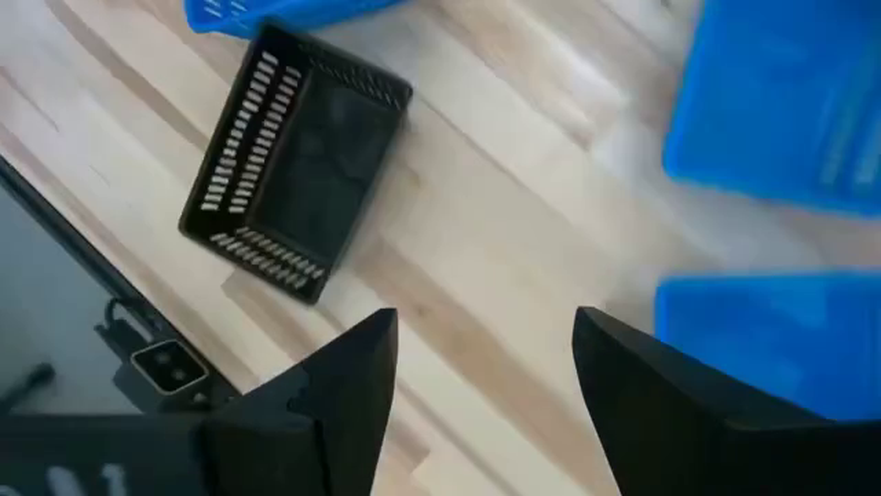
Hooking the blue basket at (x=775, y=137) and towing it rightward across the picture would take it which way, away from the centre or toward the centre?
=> away from the centre
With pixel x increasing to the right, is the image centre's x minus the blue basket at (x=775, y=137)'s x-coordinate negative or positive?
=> negative
